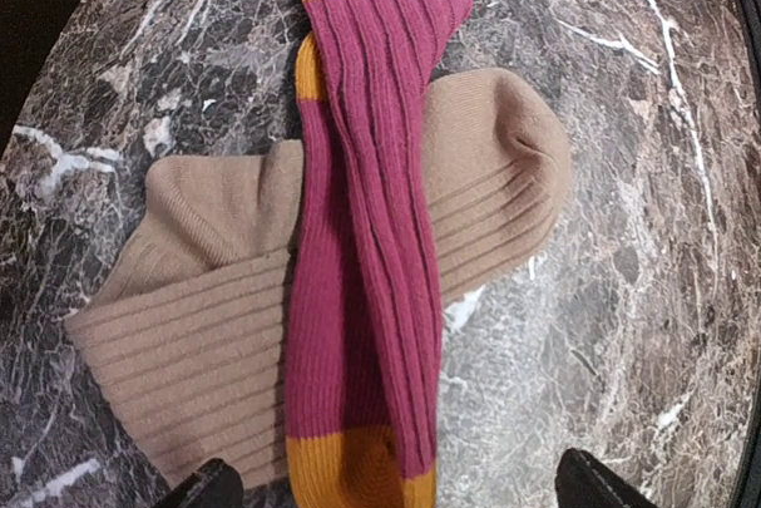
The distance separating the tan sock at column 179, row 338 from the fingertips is 7.7 centimeters.
